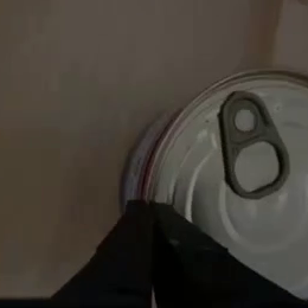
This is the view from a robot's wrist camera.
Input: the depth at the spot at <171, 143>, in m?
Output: 0.125m
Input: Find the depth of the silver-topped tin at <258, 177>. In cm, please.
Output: 13.1cm
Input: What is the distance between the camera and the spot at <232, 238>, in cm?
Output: 12.8cm
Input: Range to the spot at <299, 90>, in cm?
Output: 13.1cm
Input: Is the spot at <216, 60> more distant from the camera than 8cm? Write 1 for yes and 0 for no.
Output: 1
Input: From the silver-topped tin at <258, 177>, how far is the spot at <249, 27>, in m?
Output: 0.066m
